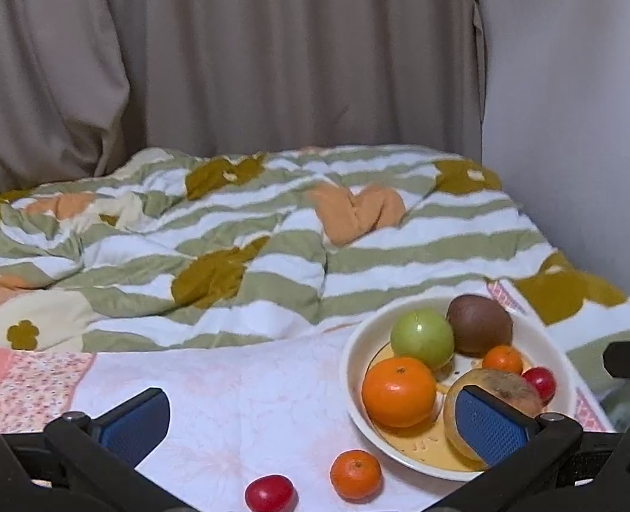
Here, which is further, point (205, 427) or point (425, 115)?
point (425, 115)

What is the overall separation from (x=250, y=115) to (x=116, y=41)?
19.84 inches

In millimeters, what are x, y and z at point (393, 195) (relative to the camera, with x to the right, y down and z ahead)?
(176, -137, 995)

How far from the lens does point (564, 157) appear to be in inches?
38.02

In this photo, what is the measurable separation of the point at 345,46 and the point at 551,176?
2.394ft

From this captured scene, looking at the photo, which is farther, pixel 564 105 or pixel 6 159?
pixel 6 159

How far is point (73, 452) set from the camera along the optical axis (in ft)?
0.249

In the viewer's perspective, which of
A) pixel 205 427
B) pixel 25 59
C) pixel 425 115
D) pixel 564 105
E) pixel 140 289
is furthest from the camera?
pixel 425 115

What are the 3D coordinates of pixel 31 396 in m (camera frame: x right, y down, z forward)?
(-0.290, 0.137, 0.370)

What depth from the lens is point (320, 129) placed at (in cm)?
144.2

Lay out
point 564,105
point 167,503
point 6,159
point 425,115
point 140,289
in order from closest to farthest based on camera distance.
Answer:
point 167,503 → point 140,289 → point 564,105 → point 6,159 → point 425,115

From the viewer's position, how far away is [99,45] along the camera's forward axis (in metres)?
1.060

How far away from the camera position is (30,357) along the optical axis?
0.430 meters

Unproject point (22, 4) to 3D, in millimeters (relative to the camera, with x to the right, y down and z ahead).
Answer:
(-848, -764, 943)

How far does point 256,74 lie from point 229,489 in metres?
1.275

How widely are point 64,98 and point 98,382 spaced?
107.5 cm

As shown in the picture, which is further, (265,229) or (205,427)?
(265,229)

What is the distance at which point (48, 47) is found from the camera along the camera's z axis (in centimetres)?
101.8

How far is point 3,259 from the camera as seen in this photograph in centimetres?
84.5

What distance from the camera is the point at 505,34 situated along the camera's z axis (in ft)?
3.557

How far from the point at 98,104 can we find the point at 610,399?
1396mm

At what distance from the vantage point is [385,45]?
1320 millimetres

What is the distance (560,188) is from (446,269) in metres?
0.470
